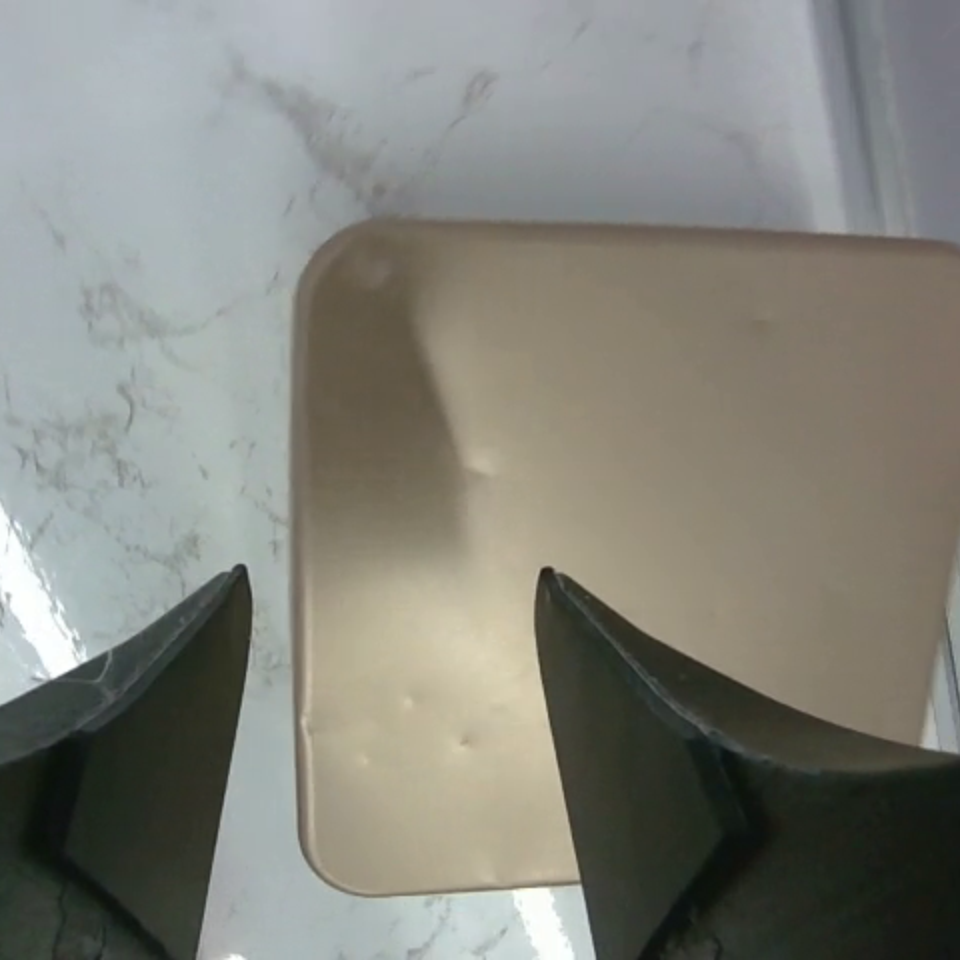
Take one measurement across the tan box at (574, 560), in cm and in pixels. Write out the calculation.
Real size ≈ 18.1 cm
Edges: (292, 555), (952, 568)
Size in pixels = √((952 − 292)² + (568 − 555)²) = 660 px
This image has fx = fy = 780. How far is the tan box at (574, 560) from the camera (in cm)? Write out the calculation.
Distance = focal length × real size ÷ size in pixels = 780 × 18.1 ÷ 660 = 21.4 cm
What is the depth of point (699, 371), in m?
0.193
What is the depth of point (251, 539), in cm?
25.7
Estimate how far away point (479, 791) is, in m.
0.209
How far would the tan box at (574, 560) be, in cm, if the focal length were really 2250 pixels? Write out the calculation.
Distance = focal length × real size ÷ size in pixels = 2250 × 18.1 ÷ 660 = 61.7 cm
